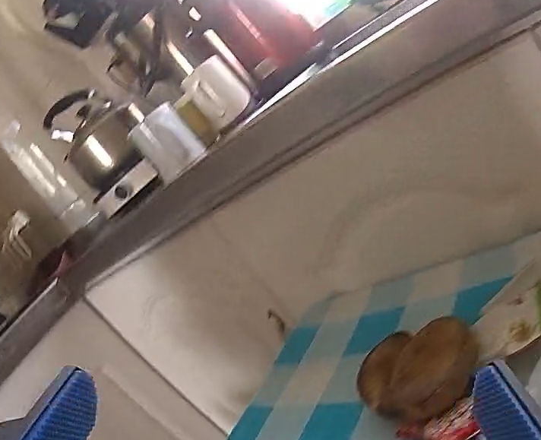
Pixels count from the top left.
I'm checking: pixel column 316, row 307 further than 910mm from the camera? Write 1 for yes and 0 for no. 0
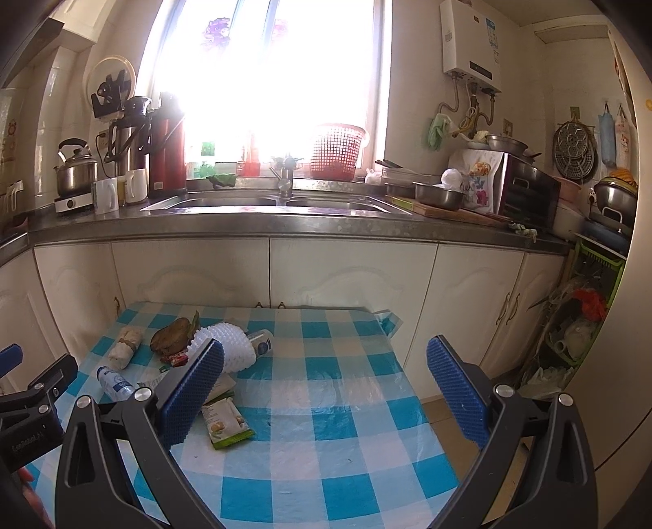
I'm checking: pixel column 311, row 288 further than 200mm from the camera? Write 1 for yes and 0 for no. 1
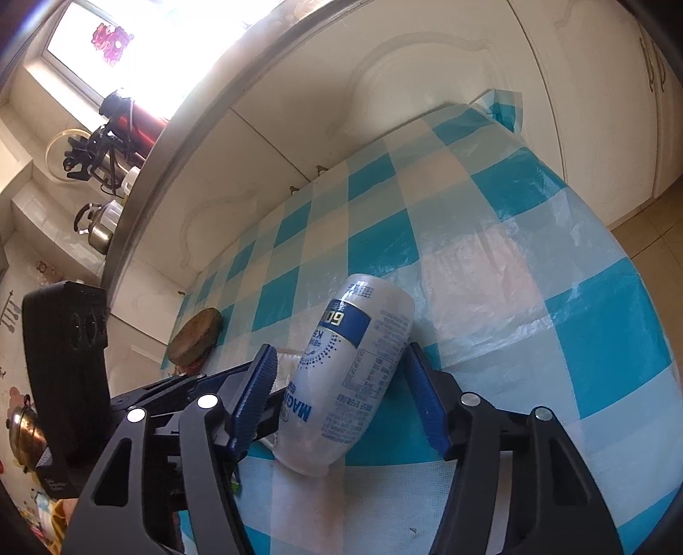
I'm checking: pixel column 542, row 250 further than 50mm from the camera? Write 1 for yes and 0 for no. 1
